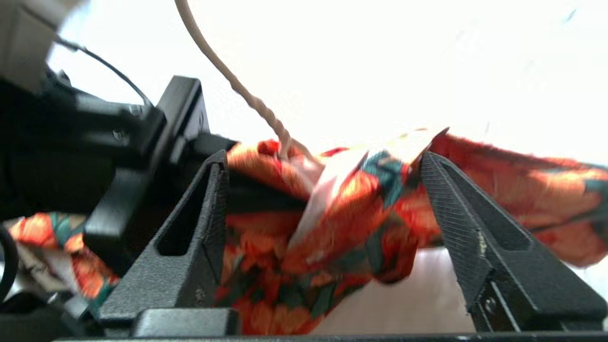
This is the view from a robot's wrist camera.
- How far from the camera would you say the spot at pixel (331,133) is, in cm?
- About 46.4 cm
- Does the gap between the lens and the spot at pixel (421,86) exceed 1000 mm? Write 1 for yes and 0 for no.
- 0
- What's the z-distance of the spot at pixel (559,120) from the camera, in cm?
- About 47.1 cm
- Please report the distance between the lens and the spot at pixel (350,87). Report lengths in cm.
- About 49.4 cm
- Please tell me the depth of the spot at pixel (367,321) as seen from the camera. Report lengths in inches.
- About 14.6 in
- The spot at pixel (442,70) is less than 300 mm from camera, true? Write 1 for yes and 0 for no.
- 0
